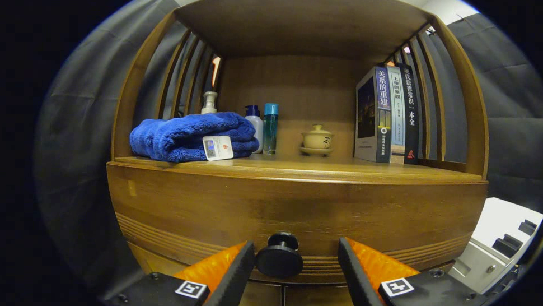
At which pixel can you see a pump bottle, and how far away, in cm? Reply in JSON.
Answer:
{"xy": [209, 102], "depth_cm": 47.5}

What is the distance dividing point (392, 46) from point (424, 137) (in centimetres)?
32.2

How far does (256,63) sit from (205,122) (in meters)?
0.454

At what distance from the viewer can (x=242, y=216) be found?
0.168 m

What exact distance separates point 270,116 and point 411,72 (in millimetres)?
380

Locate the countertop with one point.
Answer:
[326,167]

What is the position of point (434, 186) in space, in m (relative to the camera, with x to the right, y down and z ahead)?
(0.171, 0.036, 0.134)

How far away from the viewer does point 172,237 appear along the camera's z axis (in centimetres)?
18.5

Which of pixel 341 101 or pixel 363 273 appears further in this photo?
pixel 341 101

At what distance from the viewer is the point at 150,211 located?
190 millimetres

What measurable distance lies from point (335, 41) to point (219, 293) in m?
0.599

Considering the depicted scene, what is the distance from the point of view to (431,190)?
0.135 metres

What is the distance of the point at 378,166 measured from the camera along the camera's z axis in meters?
0.234

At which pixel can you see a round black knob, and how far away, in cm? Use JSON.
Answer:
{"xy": [280, 256], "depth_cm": 12.7}

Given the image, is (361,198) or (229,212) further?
(229,212)

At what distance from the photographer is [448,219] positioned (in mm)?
129

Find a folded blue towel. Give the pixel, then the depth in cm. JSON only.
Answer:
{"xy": [189, 135], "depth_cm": 19.9}

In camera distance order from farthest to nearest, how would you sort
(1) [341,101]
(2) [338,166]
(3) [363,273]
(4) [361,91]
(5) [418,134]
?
1. (1) [341,101]
2. (4) [361,91]
3. (5) [418,134]
4. (2) [338,166]
5. (3) [363,273]

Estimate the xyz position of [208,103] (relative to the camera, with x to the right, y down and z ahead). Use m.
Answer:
(-0.177, -0.157, 0.474)

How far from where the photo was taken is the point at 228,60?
1.864 ft

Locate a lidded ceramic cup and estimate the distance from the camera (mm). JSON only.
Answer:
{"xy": [318, 140], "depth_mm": 436}

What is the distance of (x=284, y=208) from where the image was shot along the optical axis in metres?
0.161
